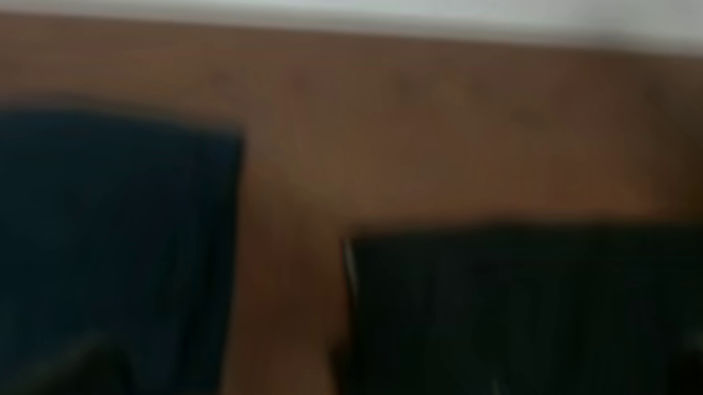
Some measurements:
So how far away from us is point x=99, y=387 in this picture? About 9.0cm.
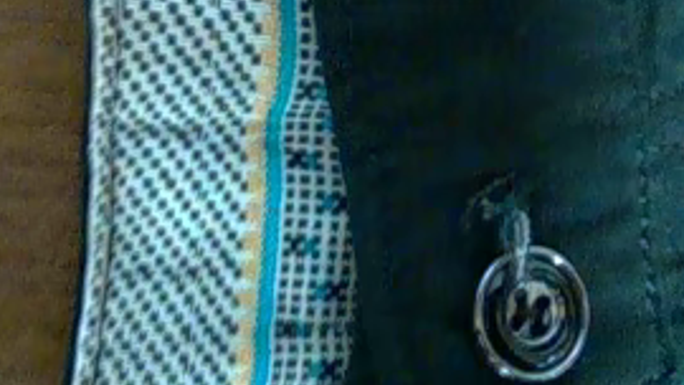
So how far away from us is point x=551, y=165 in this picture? About 10.6cm.
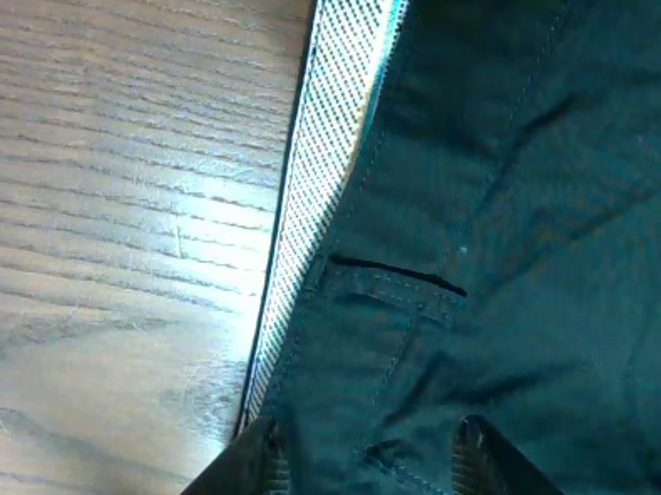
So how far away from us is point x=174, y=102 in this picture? About 15.6cm.
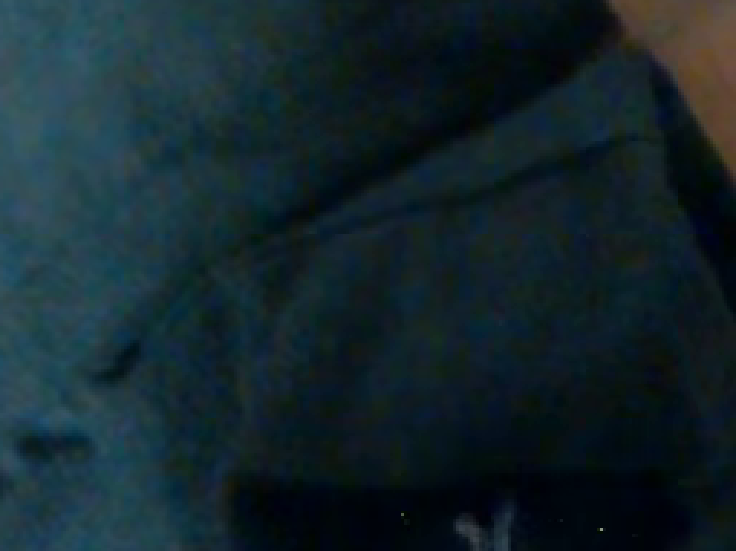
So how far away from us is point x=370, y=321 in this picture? About 10.3cm.
